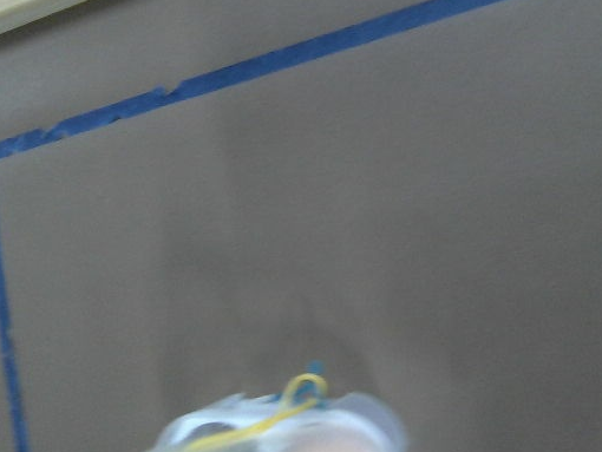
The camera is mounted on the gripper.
From this vantage point, how far off is the surface at [590, 356]?
Roughly 21.5 centimetres from the viewpoint.
Camera distance of the surface at [564, 113]?
That's 21.8 centimetres.
Determine the distance from the surface at [74, 406] to the surface at [493, 185].
My estimate is 24.4 centimetres.
How far into the scene is the surface at [269, 268], counting from the camera?
Depth: 26.2 centimetres.
camera to the surface at [493, 185] distance pls
About 22.8 centimetres from the camera.
Please tell me the depth of the surface at [469, 79] as seen from the camera.
Close to 23.1 centimetres.
